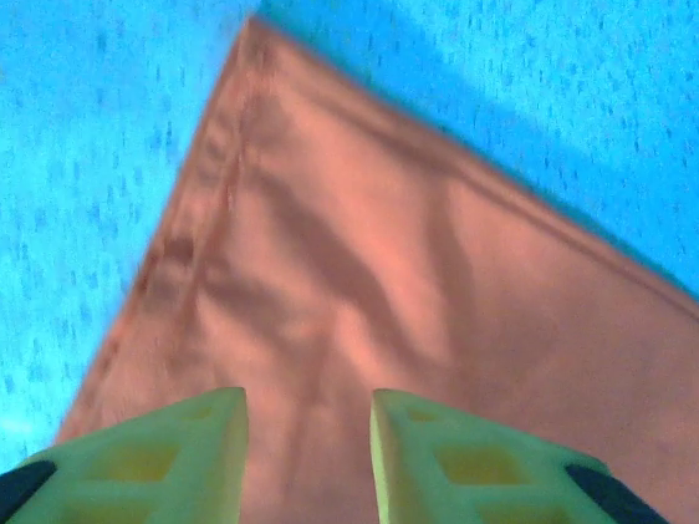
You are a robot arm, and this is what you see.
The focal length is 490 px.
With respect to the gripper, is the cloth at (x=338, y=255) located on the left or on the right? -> Right.
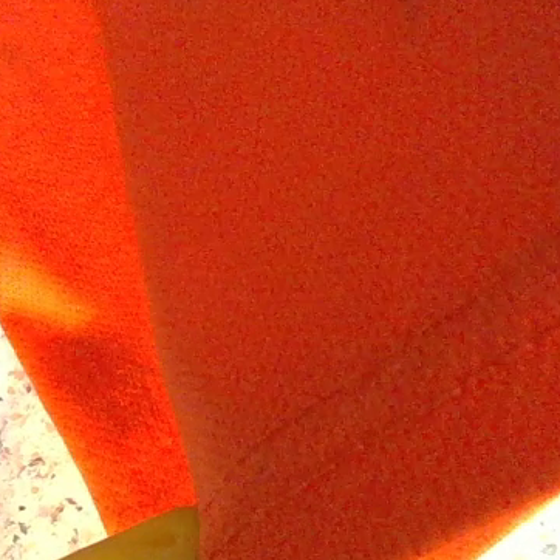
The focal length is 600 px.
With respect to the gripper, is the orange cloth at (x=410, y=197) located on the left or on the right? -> Right.
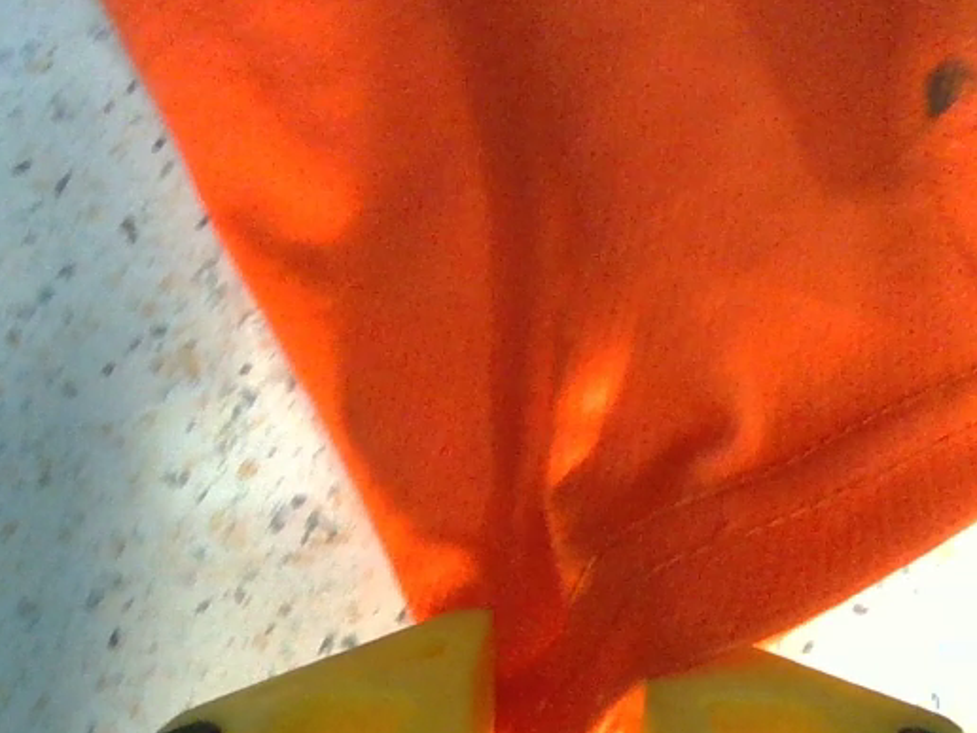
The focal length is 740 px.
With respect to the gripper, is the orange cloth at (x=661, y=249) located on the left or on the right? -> Right.
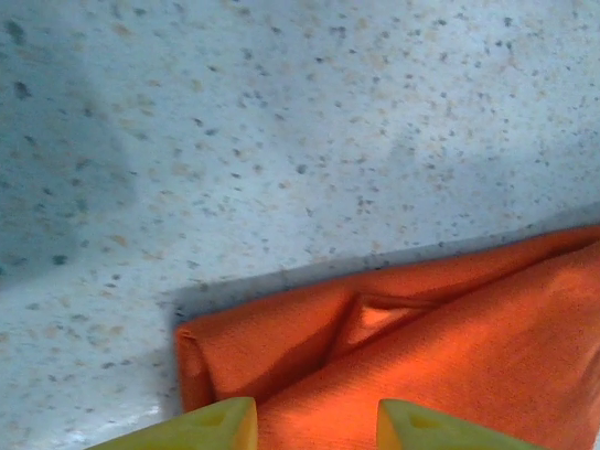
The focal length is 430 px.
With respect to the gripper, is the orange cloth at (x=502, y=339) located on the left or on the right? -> Right.
